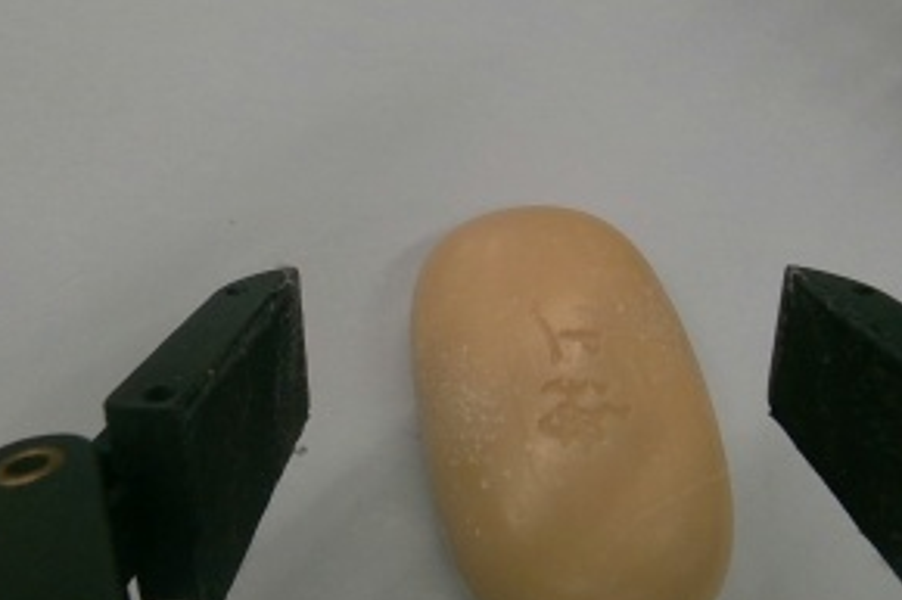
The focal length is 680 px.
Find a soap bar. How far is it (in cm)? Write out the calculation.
Position in the image: (573, 418)
Endpoints: (427, 458), (710, 398)
Apparent size = √((710 − 427)² + (458 − 398)²) = 289 px
Actual size ≈ 5.7 cm
Depth = focal length × actual size / apparent size = 680 × 5.7 / 289 = 13.4 cm
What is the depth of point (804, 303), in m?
0.090
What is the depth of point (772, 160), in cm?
19.5
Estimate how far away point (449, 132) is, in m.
0.193
